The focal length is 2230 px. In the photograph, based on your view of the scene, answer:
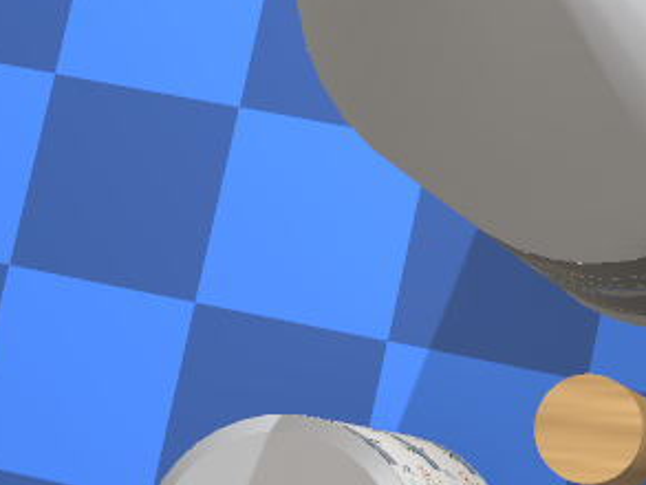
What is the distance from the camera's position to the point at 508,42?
0.34m

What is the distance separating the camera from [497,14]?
1.110ft

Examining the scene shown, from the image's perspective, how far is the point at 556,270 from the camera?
1.580 feet

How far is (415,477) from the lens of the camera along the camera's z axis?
514mm

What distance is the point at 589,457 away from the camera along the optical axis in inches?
21.17
